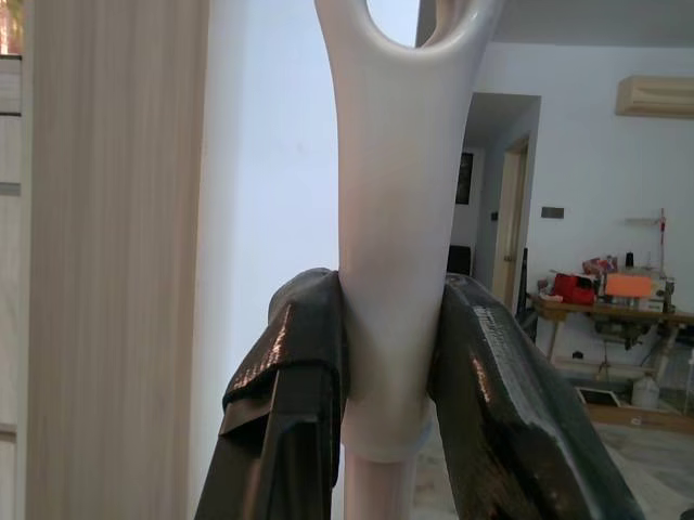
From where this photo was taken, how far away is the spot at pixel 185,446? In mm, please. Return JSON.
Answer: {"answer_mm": 1052}
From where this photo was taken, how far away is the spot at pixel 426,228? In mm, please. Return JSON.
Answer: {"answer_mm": 74}
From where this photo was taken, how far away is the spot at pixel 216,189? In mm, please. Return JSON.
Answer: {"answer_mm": 967}
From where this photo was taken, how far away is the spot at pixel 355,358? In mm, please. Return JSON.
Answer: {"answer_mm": 84}
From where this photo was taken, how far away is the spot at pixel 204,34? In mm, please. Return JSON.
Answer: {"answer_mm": 959}
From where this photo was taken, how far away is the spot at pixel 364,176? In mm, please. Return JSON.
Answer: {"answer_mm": 73}
